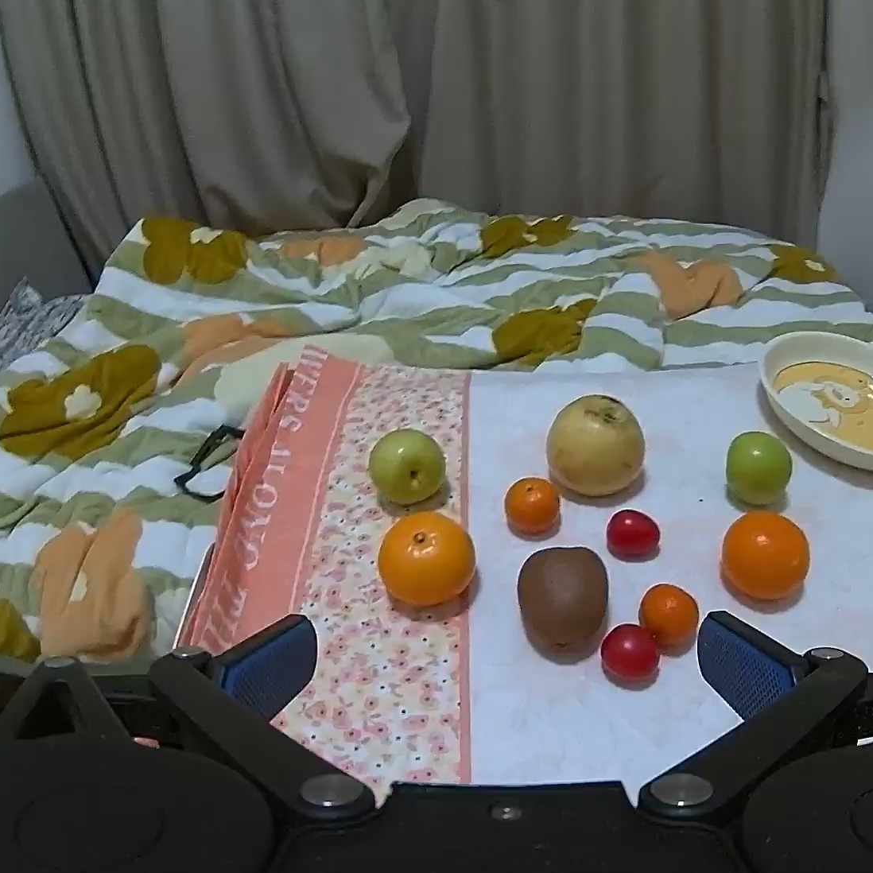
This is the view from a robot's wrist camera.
| the large orange @ <424, 552> measured width | 58 mm |
| est. distance the red tomato @ <632, 534> to the kiwi @ <561, 584> | 71 mm |
